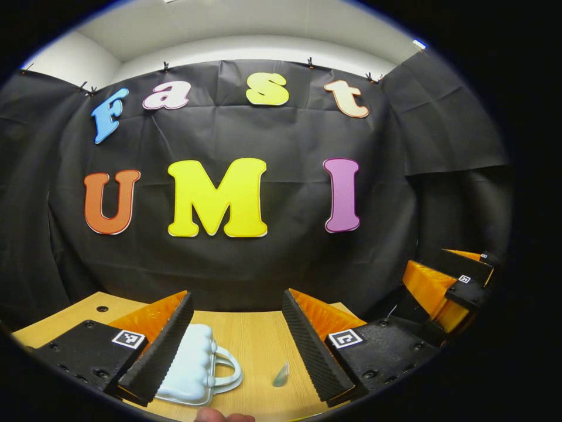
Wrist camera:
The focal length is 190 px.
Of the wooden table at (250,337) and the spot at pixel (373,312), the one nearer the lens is the wooden table at (250,337).
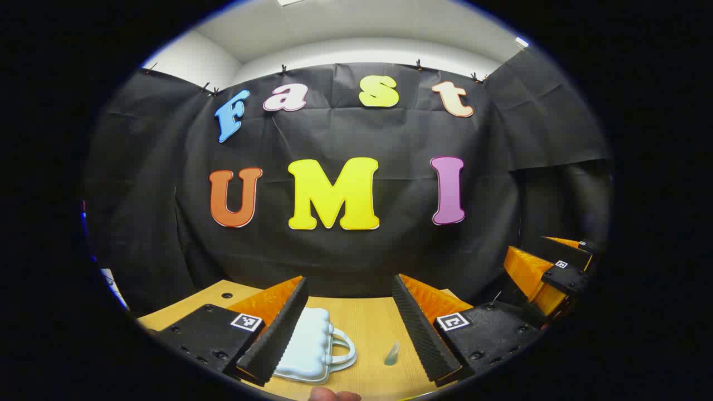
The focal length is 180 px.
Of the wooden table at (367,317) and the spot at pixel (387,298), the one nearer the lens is the wooden table at (367,317).
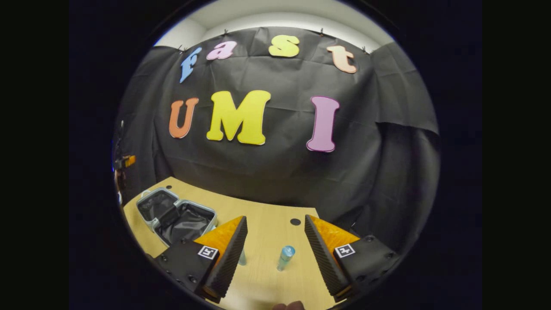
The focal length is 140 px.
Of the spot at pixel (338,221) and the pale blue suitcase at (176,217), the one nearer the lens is the pale blue suitcase at (176,217).
